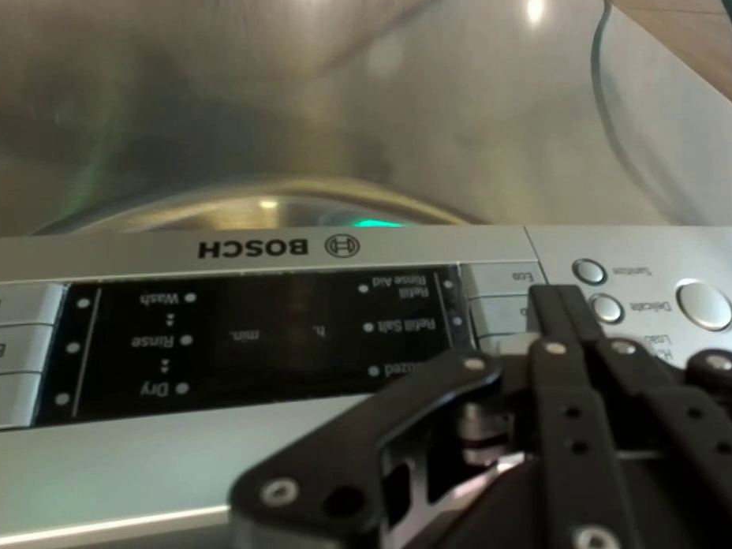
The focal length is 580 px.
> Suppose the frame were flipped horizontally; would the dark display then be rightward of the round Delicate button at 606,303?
Yes
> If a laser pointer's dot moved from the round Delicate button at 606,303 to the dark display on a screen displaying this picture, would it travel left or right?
Left
